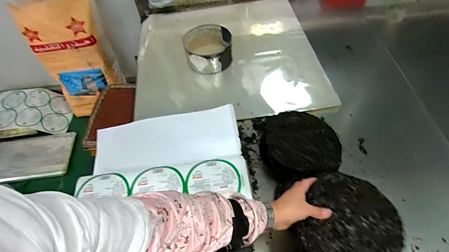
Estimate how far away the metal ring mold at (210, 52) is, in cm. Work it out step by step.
Endpoints: (207, 24), (207, 74)
Actual span ≈ 20.4 cm
Apparent span = 74 - 24 = 50 px
Focal length ≈ 270 px
Depth = focal length × actual span / apparent span = 270 × 20.4 / 50 = 110.2 cm
